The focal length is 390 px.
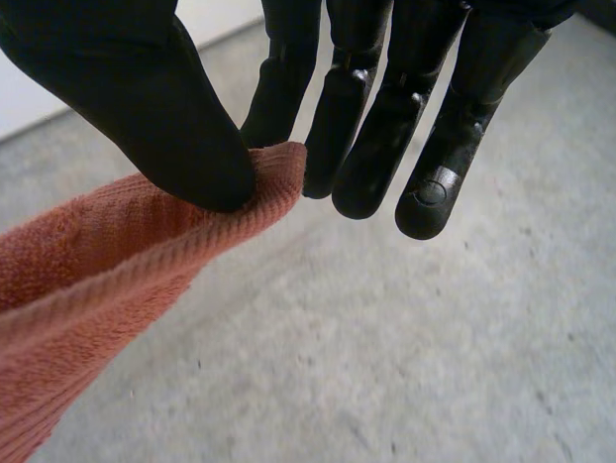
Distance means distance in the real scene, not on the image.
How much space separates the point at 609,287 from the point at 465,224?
0.287 meters

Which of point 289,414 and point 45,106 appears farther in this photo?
point 45,106

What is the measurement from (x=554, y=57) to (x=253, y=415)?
1139mm

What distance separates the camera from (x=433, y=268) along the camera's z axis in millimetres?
746

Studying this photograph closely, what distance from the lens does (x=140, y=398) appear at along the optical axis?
618mm

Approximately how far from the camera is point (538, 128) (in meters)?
0.919

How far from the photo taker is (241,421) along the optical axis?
61.2 cm

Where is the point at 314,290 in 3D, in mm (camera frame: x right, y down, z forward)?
(12, 108, 714)

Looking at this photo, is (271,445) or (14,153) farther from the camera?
(14,153)

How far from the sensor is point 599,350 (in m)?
0.694

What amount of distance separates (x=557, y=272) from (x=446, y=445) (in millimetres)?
396

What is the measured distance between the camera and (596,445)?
0.627 m

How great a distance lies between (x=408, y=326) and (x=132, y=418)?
47.9 cm

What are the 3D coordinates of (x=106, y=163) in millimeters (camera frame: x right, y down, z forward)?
(-425, -144, 809)

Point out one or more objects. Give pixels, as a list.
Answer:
- orange towel (96, 281)

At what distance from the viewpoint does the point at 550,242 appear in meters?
0.786

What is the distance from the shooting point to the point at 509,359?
0.679 m
